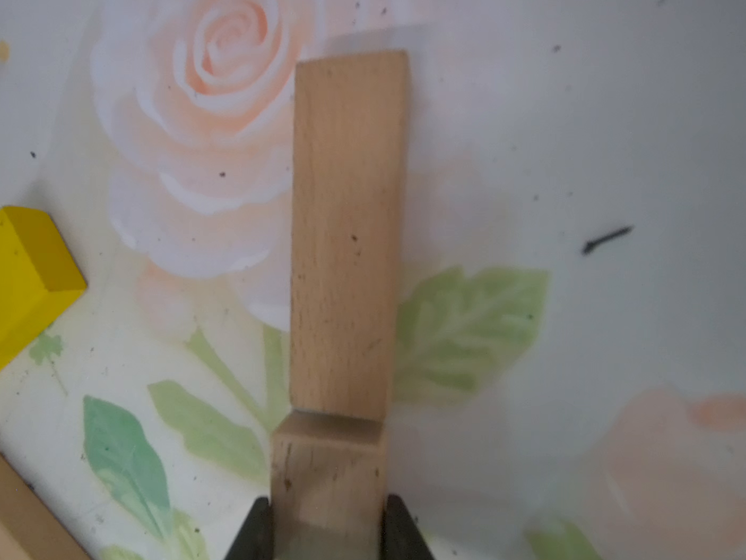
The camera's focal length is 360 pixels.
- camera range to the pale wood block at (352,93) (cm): 7.8
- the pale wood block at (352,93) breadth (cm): 2.4
